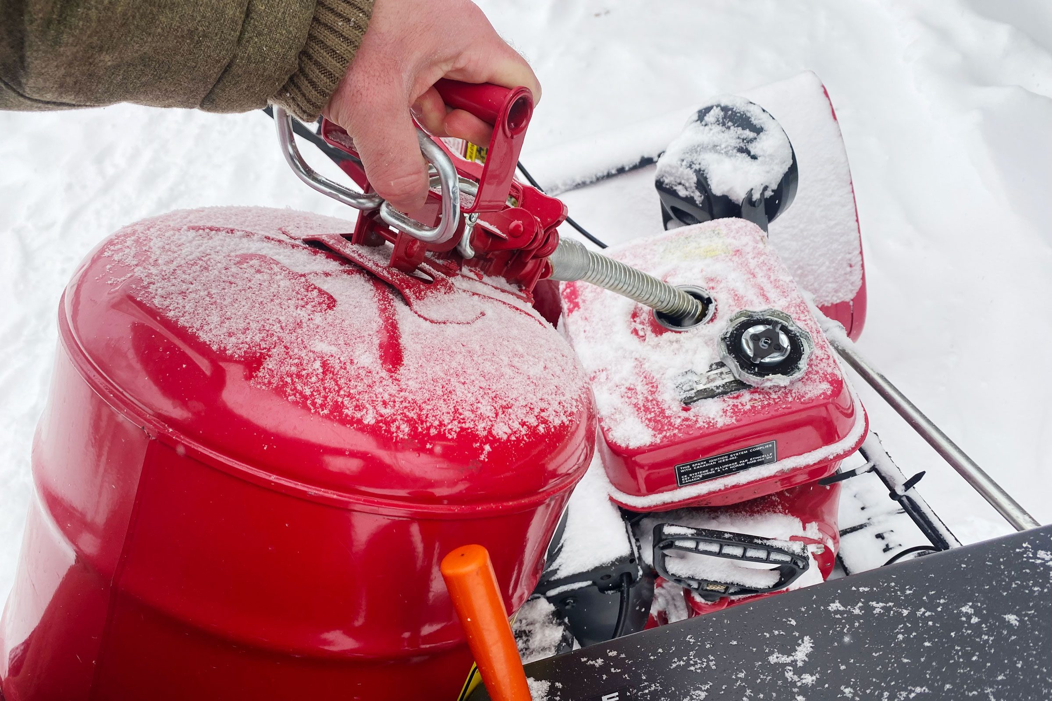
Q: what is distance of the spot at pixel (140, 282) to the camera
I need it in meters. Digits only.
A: 0.356
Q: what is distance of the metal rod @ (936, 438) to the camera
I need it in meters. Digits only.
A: 0.586
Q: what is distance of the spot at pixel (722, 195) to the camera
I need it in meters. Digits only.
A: 0.648
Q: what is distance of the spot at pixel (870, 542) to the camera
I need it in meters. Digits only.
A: 0.677
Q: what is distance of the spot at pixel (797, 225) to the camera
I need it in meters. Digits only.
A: 0.743
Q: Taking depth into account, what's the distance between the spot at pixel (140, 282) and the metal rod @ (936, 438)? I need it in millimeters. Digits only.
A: 463
